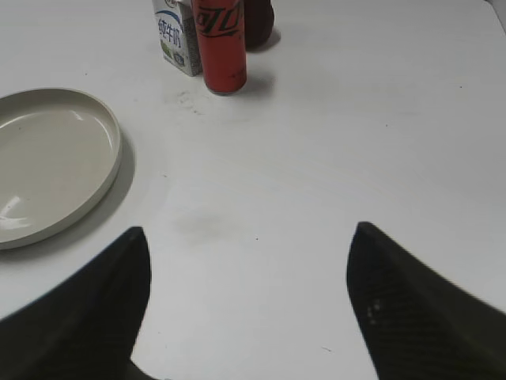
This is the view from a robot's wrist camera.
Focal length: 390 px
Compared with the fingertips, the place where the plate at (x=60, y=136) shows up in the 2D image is higher.
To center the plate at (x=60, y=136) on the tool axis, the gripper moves 8.5 in left and 2.9 in down.
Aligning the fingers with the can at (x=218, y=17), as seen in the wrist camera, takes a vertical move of 2.1 in up.
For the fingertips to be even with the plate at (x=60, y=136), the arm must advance 13.3 in.
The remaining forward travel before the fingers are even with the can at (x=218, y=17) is 13.6 in.
